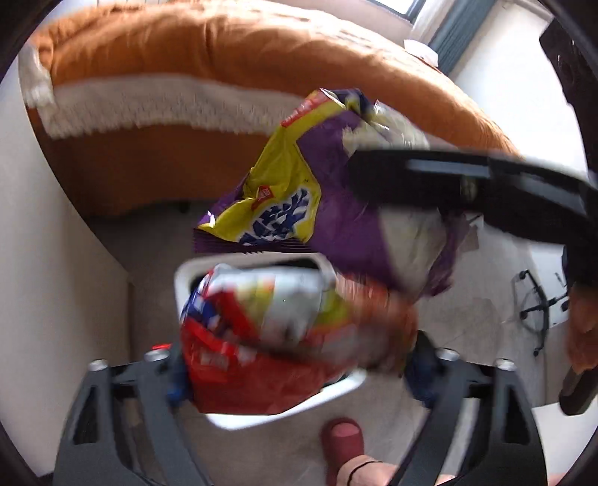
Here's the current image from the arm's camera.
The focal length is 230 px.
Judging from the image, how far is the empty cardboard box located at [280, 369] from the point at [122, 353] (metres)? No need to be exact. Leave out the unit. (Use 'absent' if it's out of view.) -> absent
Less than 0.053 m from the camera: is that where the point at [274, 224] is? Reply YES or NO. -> NO
